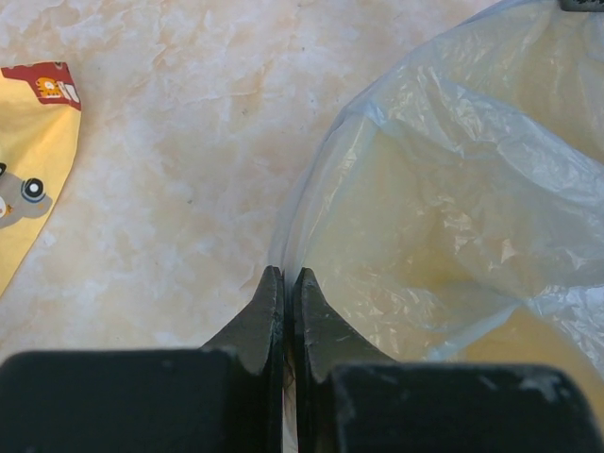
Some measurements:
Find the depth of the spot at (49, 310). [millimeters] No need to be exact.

355 millimeters or so.

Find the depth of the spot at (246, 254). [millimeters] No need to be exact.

376 millimeters or so.

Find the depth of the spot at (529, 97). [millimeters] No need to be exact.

168 millimeters or so.

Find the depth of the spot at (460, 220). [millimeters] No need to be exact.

183 millimeters or so.

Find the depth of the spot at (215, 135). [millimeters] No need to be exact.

387 millimeters or so.

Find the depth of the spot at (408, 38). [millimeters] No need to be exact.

415 millimeters or so.

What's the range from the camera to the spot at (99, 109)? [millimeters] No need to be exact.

Roughly 380 millimeters from the viewpoint.

